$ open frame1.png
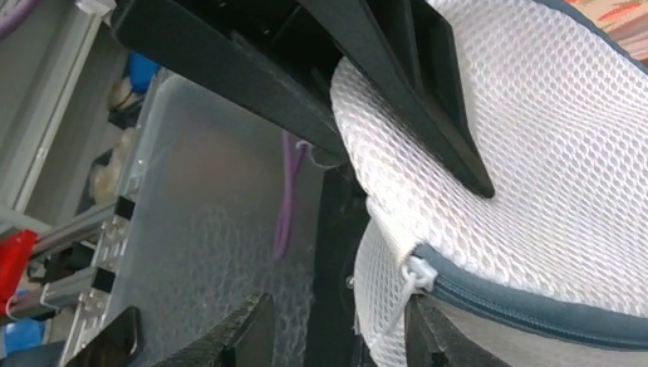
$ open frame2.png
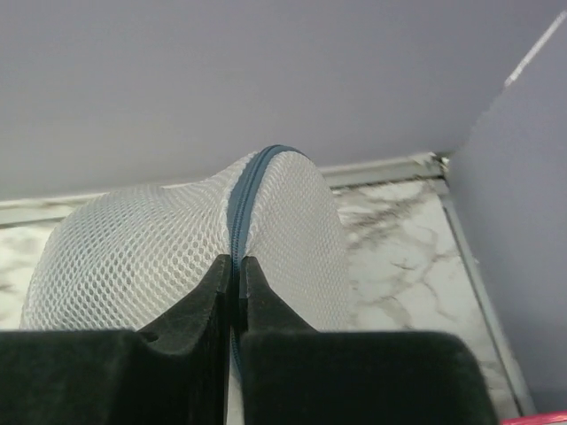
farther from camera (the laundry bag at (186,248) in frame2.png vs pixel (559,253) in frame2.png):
pixel (559,253) in frame2.png
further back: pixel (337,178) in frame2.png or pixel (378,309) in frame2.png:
pixel (337,178) in frame2.png
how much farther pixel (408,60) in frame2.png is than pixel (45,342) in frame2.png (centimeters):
34
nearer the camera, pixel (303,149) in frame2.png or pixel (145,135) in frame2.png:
pixel (145,135) in frame2.png
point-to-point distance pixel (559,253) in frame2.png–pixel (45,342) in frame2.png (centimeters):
46
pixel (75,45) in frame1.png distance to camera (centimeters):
242
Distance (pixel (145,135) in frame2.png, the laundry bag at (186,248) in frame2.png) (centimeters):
30
